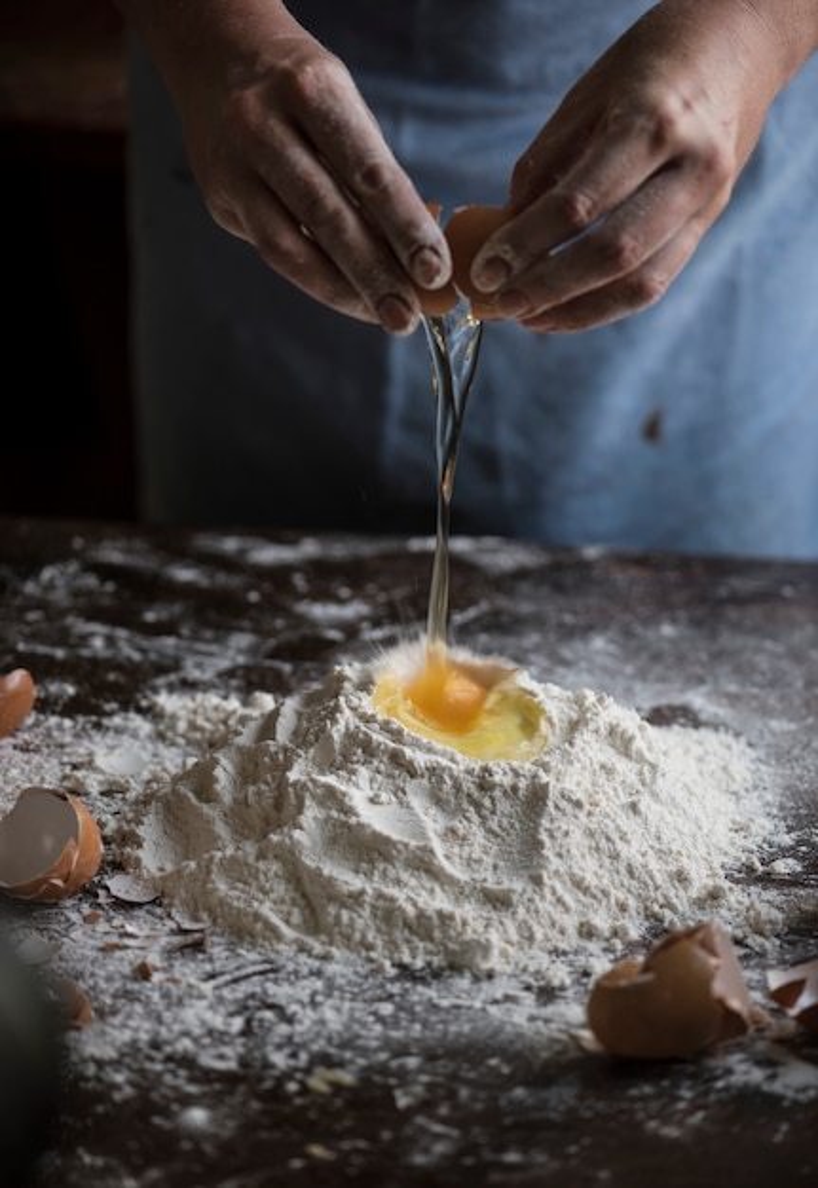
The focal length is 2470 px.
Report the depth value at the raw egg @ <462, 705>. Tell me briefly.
It's roughly 0.881 m from the lens.
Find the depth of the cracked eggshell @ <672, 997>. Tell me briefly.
Around 0.714 m.
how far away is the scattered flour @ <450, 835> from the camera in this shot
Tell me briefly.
0.804 m or so.
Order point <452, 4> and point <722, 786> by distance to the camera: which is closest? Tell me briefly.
That's point <722, 786>.
